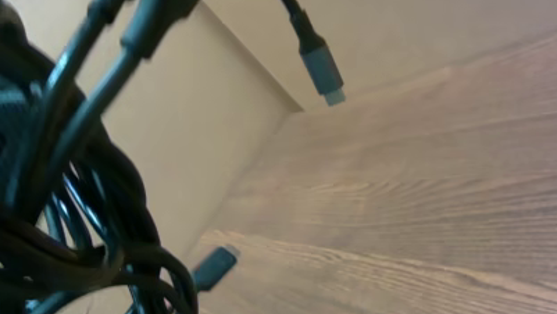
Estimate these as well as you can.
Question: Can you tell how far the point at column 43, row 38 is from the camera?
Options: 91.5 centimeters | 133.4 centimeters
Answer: 91.5 centimeters

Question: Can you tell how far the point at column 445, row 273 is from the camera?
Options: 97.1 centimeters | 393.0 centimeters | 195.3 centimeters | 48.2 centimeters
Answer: 48.2 centimeters

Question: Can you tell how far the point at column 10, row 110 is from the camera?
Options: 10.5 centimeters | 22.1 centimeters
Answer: 10.5 centimeters

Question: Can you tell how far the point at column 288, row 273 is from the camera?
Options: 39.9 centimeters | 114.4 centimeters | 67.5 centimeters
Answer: 67.5 centimeters

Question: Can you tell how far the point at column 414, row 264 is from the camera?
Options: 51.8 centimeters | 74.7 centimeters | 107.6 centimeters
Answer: 51.8 centimeters

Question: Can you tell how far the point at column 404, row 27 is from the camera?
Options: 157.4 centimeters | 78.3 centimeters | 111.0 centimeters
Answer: 78.3 centimeters

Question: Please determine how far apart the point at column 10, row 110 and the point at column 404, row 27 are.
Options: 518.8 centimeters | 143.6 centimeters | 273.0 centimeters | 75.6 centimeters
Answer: 75.6 centimeters

